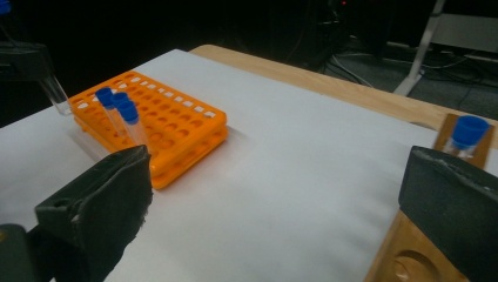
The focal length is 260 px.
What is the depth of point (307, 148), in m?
0.34
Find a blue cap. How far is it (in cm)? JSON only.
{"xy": [471, 127], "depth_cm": 16.2}
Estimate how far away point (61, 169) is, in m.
0.35
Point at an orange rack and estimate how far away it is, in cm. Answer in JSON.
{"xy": [183, 125], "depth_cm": 32.0}
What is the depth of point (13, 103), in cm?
81.5
